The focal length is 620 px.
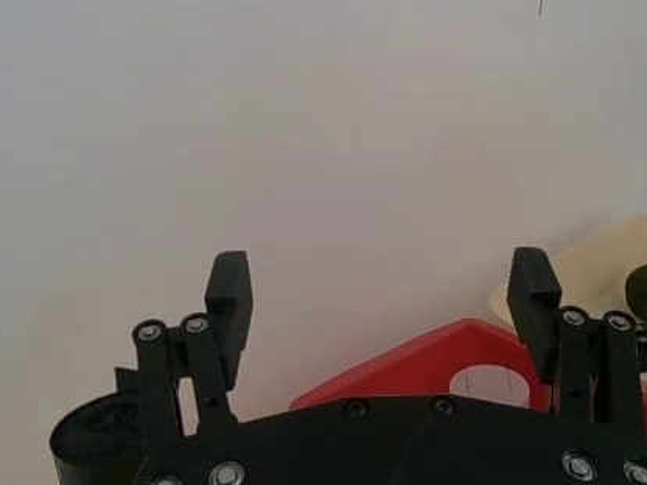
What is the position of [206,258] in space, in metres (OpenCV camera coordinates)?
(-0.081, 0.011, 0.435)

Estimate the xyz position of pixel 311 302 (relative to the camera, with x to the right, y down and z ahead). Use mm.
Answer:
(-9, 47, 496)

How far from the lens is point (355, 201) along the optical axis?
0.497 metres

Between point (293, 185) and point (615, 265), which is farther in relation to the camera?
point (615, 265)

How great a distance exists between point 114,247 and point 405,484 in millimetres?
335

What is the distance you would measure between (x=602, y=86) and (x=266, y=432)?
0.667 metres

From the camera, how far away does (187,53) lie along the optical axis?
393mm

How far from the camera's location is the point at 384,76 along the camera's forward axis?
0.486 meters

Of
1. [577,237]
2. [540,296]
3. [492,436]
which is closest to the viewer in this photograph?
[492,436]

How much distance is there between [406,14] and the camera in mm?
484

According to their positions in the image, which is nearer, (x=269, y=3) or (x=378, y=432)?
(x=378, y=432)

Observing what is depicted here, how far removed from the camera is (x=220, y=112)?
41.6cm

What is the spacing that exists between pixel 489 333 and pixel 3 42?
14.61 inches

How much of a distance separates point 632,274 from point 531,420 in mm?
578

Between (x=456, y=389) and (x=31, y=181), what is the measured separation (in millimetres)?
280

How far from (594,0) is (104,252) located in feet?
1.782

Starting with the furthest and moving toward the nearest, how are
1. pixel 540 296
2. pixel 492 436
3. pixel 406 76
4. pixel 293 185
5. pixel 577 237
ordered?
1. pixel 577 237
2. pixel 406 76
3. pixel 293 185
4. pixel 540 296
5. pixel 492 436

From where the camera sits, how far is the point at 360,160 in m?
0.491

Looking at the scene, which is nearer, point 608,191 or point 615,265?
point 615,265

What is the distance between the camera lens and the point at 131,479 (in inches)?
9.25

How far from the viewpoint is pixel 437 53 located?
0.511m

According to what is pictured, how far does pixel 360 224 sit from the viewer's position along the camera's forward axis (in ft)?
1.659

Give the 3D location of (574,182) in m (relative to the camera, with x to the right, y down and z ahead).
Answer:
(0.282, -0.067, 0.666)
